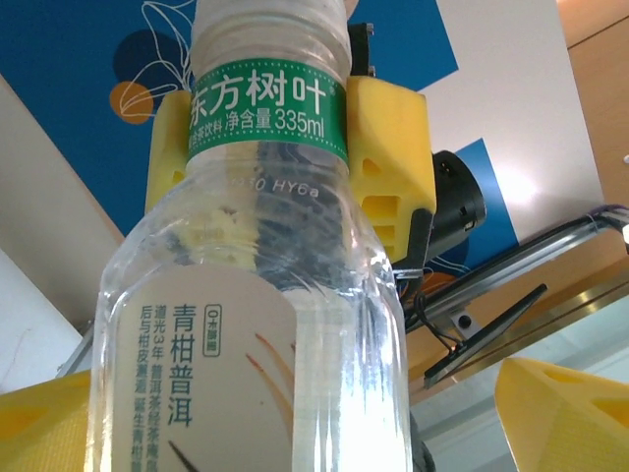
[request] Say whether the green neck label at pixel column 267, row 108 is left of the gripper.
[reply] yes
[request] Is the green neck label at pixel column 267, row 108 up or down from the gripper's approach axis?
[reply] up
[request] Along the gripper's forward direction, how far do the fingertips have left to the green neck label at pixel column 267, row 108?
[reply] about 0.9 centimetres
